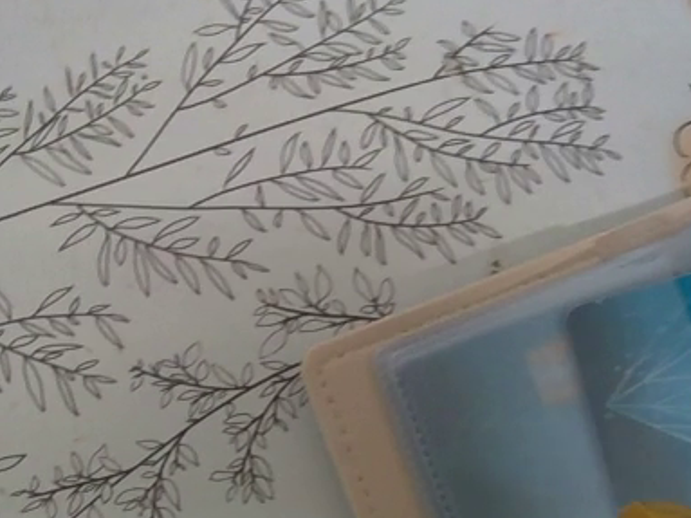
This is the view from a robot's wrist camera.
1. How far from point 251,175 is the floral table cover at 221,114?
1.4 centimeters
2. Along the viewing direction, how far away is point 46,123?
13.3 centimeters
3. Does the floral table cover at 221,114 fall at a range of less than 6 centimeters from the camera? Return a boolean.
False
